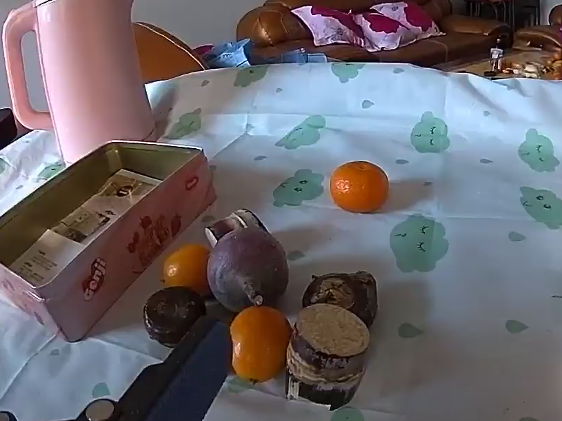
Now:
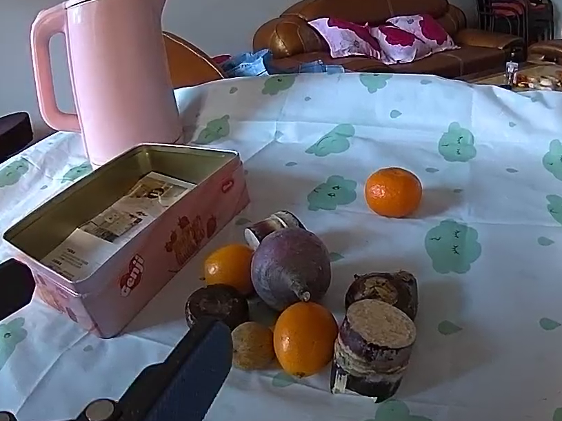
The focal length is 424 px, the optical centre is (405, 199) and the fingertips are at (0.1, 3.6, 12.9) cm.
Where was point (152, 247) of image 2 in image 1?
[115, 248]
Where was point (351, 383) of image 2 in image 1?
[304, 390]
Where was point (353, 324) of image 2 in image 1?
[302, 331]
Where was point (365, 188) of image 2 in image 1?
[330, 183]
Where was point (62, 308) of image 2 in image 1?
[30, 312]
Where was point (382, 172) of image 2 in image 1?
[347, 166]
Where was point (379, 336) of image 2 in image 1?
[329, 344]
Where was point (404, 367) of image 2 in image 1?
[358, 374]
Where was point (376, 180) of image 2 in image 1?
[341, 174]
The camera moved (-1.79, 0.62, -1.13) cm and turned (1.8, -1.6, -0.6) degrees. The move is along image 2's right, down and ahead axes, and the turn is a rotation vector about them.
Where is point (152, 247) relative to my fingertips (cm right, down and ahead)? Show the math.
In image 1: (115, 248)
Lens distortion: too large to triangulate
Estimated depth: about 25.9 cm
Right of the camera: about -17.8 cm
Down from the camera: about 3.4 cm
Offset = (right, down, depth) - fingertips = (-17.8, 3.4, 25.9) - (0.1, 3.6, 12.9) = (-17.9, -0.2, 13.0) cm
Between the fingers? no
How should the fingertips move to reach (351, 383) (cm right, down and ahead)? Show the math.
In image 1: (304, 390)
Lens distortion: too large to triangulate
Estimated depth: about 19.5 cm
Right of the camera: about -2.7 cm
Down from the camera: about 9.1 cm
Offset = (right, down, depth) - fingertips = (-2.7, 9.1, 19.5) - (0.1, 3.6, 12.9) = (-2.8, 5.5, 6.6) cm
Between the fingers? no
